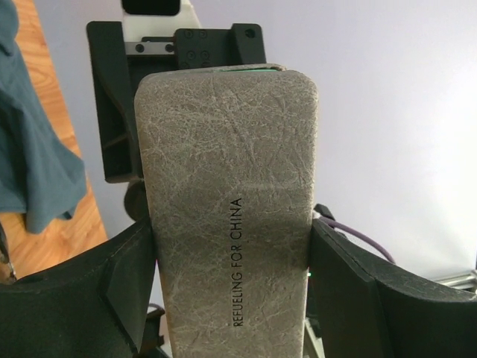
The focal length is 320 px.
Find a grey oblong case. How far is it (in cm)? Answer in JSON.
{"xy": [226, 118], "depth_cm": 10.3}
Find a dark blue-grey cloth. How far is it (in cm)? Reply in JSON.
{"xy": [17, 171], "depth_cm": 39.5}
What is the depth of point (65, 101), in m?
0.62
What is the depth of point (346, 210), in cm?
78.8
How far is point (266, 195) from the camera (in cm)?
11.3
